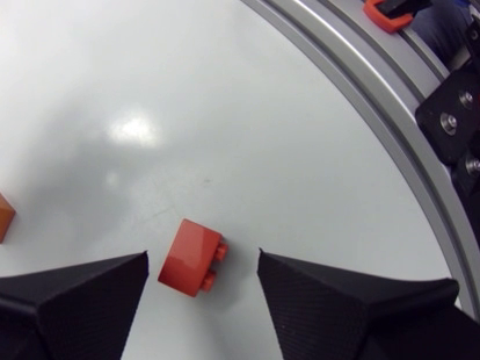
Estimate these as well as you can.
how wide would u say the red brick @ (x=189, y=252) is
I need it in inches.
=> 0.8
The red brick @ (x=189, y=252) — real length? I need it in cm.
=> 3.2
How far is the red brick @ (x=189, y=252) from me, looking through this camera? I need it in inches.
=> 4.5
